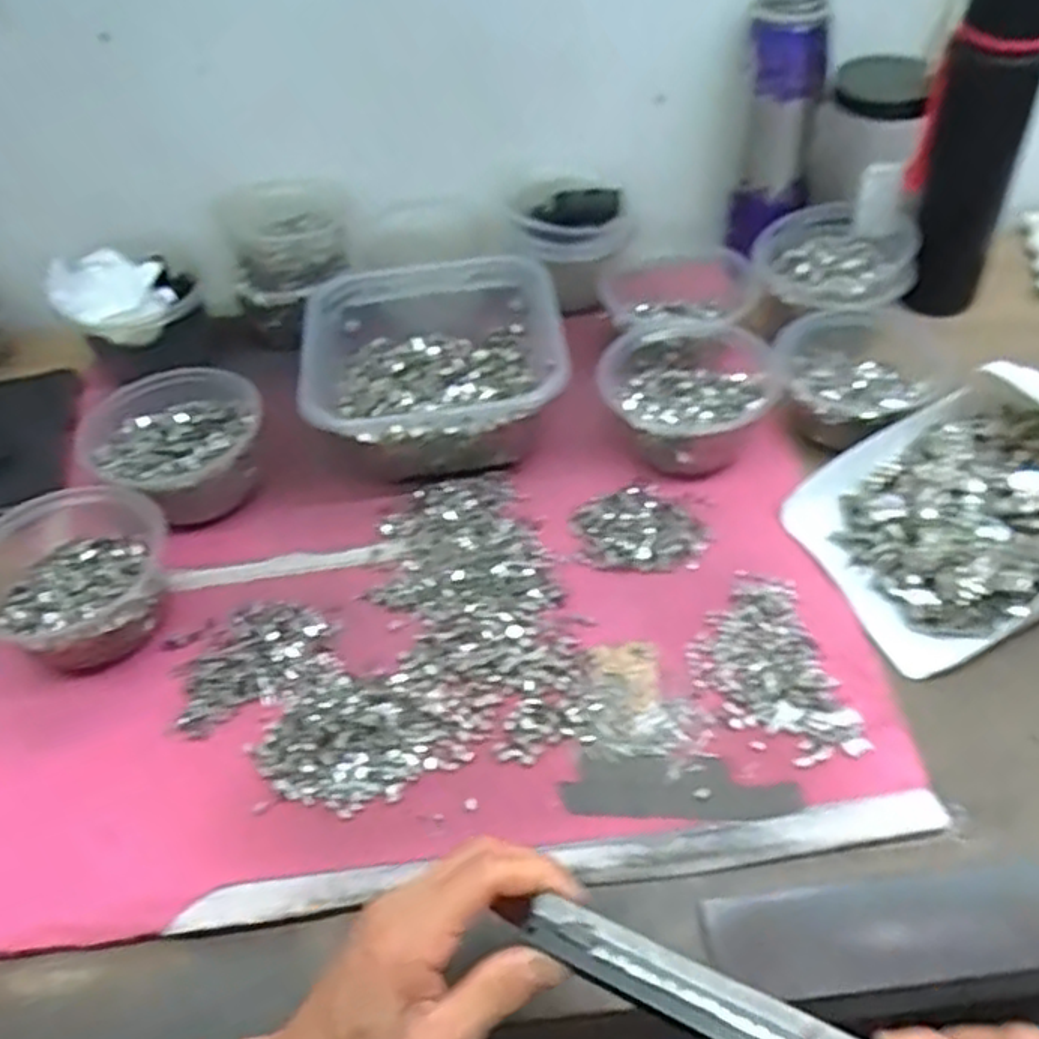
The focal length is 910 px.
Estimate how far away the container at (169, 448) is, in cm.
62.8
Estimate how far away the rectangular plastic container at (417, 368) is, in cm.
65.4
